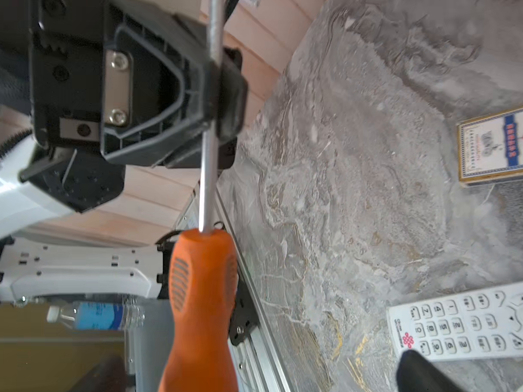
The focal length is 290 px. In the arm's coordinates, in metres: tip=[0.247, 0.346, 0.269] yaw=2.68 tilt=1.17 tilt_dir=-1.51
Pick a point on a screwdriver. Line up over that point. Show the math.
Screwdriver: pixel (198, 321)
Spot straight below the gripper: (473, 358)
Offset right in the image ~ -0.004 m
Offset up in the image ~ 0.013 m
Image right, in the arm's axes = (cos(yaw), sin(yaw)) = (cos(2.68), sin(2.68)) = (-0.895, 0.445)
Image up, in the arm's axes = (-sin(yaw), cos(yaw)) = (-0.445, -0.895)
Move = offset right * image right + offset up * image up = -0.004 * (-0.895, 0.445) + 0.013 * (-0.445, -0.895) = (-0.002, -0.013) m
New position = tip + move = (0.247, 0.346) + (-0.002, -0.013) = (0.245, 0.333) m
Length of the move = sqrt((-0.002)**2 + (-0.013)**2) = 0.013 m
Lined up already (within 0.02 m)? 0.013 < 0.02, so yes
